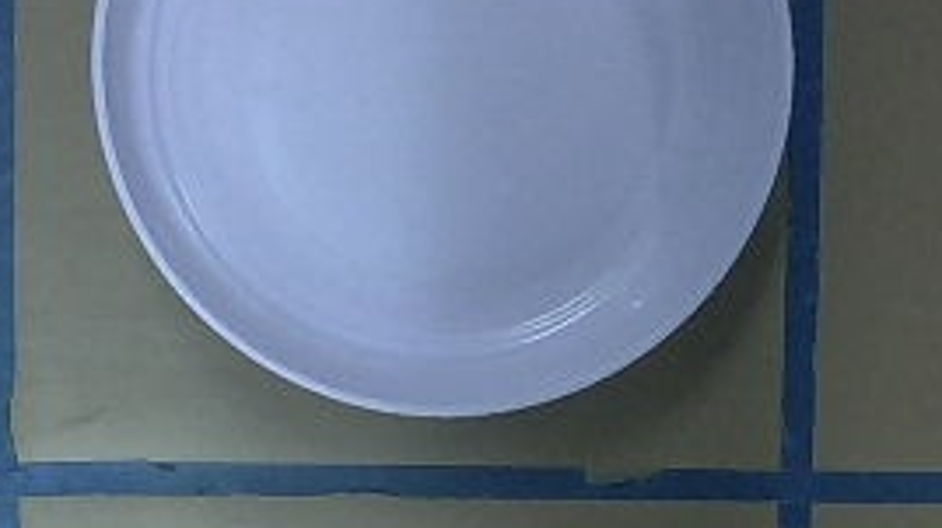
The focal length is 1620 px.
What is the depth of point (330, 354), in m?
0.48
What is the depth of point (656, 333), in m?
0.47
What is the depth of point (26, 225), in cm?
49.3
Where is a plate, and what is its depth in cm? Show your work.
Location: (449, 57)
Endpoints: (92, 64), (789, 64)
Size in pixels = 789 - 92 = 697 px
True size ≈ 20.2 cm
Depth = focal length * true size / size in pixels = 1620 * 20.2 / 697 = 46.9 cm
